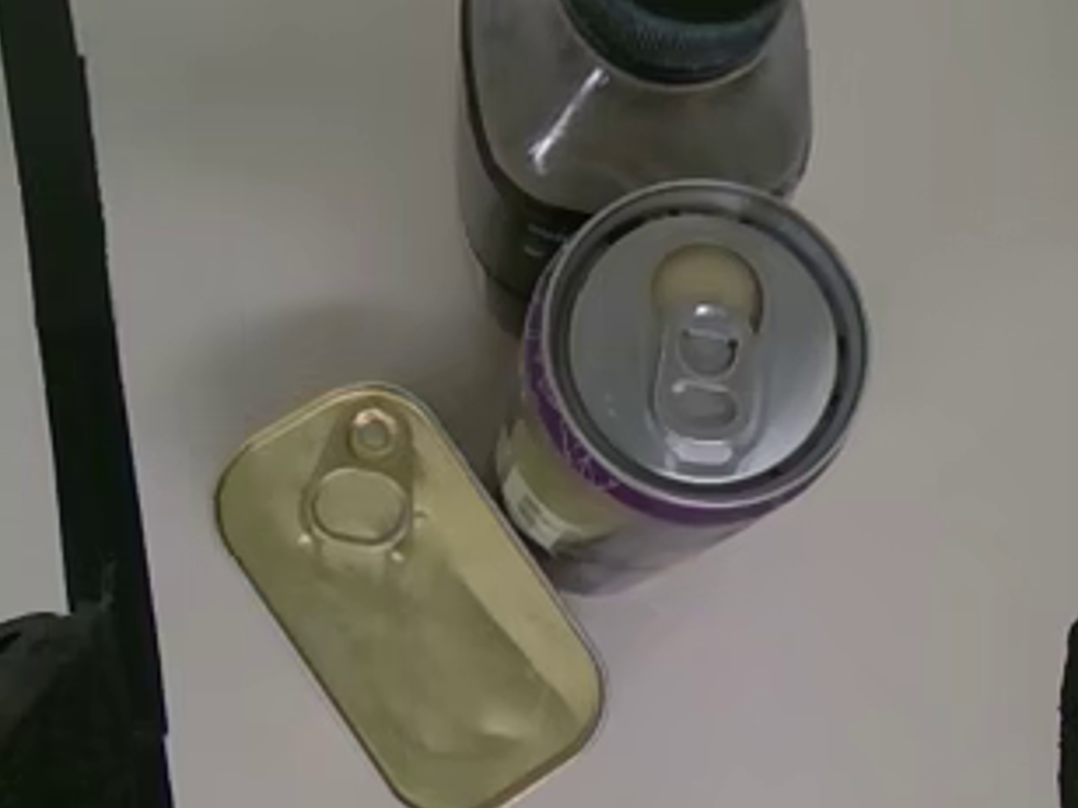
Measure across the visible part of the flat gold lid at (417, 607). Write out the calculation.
Real size ~ 10.0 cm
Endpoints: (288, 416), (534, 781)
Size in pixels = sqrt((534 - 288)**2 + (781 - 416)**2) = 440 px
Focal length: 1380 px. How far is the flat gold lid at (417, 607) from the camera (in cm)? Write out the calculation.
Distance = focal length * real size / size in pixels = 1380 * 10.0 / 440 = 31.4 cm
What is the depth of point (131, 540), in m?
0.346
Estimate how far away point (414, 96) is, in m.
0.374
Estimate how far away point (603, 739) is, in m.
0.363
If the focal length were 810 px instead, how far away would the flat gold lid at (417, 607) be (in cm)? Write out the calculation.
Distance = focal length * real size / size in pixels = 810 * 10.0 / 440 = 18.4 cm
